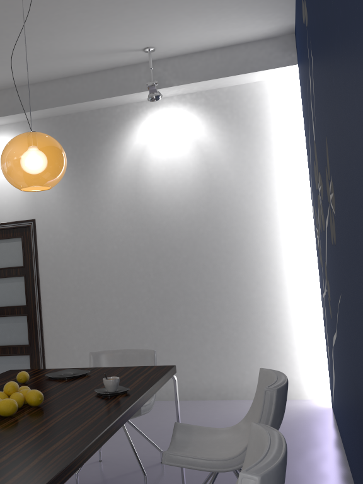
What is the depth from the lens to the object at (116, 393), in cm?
274.5
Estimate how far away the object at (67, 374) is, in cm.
332.6
